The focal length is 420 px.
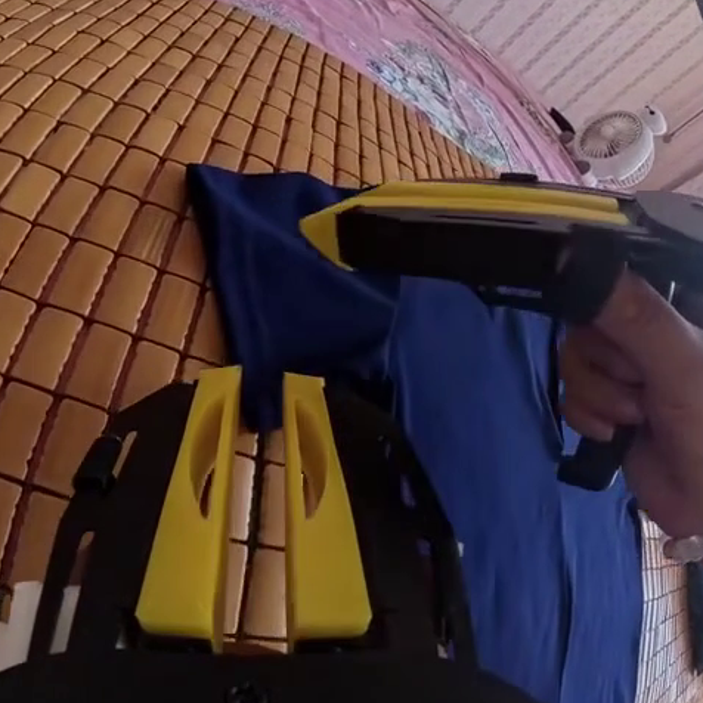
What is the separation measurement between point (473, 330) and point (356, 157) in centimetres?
17.5

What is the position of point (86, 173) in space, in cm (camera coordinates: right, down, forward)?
(-14.0, -10.1, 18.5)

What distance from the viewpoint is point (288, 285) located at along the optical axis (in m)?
0.221

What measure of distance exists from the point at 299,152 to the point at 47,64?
0.198 meters

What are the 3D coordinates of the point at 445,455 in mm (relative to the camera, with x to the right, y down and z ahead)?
(58, 62, 248)

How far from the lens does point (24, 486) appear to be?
11.5 cm

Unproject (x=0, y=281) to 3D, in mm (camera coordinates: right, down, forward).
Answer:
(-153, -34, 139)

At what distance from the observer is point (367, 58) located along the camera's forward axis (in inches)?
19.73

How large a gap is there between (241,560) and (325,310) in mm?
135

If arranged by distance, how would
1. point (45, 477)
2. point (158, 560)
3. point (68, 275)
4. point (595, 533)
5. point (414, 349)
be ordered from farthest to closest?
point (595, 533), point (414, 349), point (68, 275), point (45, 477), point (158, 560)

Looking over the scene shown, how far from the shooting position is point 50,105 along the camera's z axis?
0.611 feet

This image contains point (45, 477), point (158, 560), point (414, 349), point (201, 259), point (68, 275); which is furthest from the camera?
point (414, 349)

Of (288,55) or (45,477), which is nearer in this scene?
(45,477)

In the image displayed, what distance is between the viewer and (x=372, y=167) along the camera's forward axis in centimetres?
34.9

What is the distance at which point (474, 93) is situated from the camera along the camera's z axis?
750 mm

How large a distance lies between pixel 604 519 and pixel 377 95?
0.518 metres

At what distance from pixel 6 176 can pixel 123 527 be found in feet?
0.674

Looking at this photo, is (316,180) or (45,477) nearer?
(45,477)

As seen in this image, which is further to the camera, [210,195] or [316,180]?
[316,180]

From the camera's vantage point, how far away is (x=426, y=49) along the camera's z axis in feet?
2.403

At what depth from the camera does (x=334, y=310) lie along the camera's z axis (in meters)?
0.232

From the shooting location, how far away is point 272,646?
147mm

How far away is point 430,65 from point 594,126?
0.665 m
